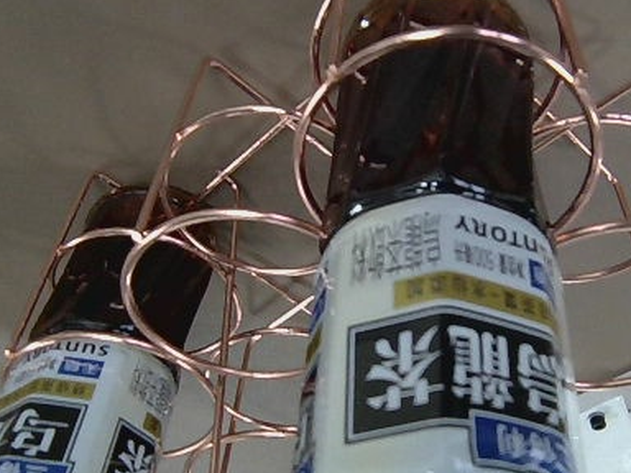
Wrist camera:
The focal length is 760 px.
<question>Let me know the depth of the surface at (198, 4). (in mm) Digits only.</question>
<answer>316</answer>
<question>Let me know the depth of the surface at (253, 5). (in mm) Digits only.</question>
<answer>316</answer>
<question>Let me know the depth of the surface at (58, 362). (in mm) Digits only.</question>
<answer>276</answer>
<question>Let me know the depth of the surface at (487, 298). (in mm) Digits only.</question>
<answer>168</answer>
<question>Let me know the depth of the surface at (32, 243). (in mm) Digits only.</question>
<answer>409</answer>
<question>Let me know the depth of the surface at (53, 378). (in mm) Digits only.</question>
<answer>272</answer>
